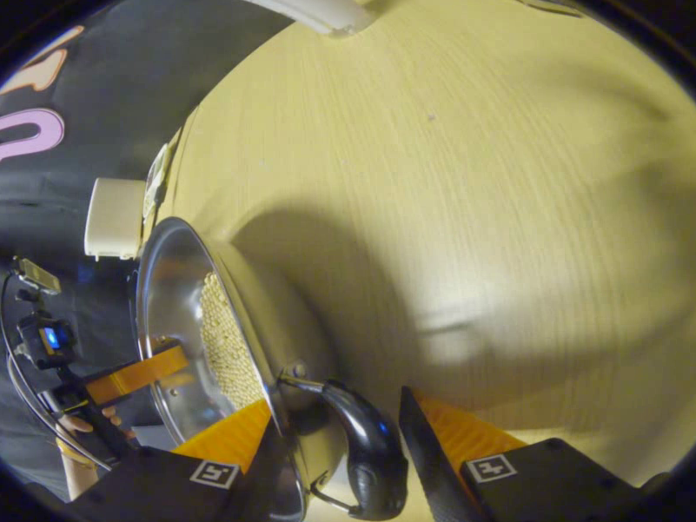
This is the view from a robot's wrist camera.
am i right that the point at (x=311, y=432) is further from camera than the point at (x=475, y=370)
(Y/N) Answer: N.
So how far is the point at (x=397, y=334) from the point at (x=475, y=370)? Answer in a sentence. Answer: They're about 5.2 centimetres apart.
Does the point at (x=533, y=161) sit beyond the 20 centimetres mark from the camera? (Y/N) Answer: N.
Tell me how far it is between the point at (x=311, y=432) and the point at (x=533, y=161). Answer in a sentence. Answer: It comes to 18.5 centimetres.
Where along the depth axis is the point at (x=393, y=249), counting from the camera? Tell me briefly. Answer: Estimated at 16.1 centimetres.
